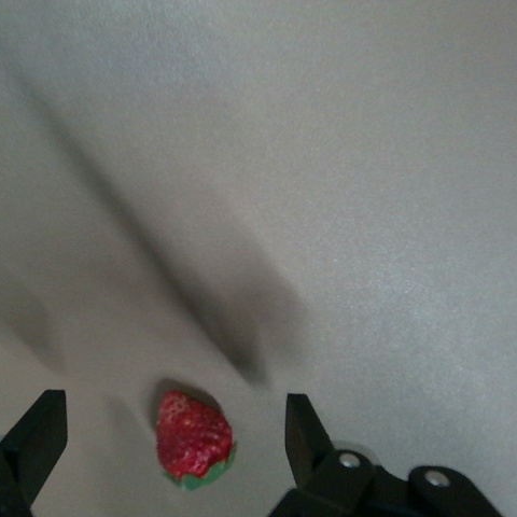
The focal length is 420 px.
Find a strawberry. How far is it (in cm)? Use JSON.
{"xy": [195, 447], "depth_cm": 16.2}
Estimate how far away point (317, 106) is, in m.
0.15
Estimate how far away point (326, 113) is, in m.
0.15
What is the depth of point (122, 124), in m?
0.15
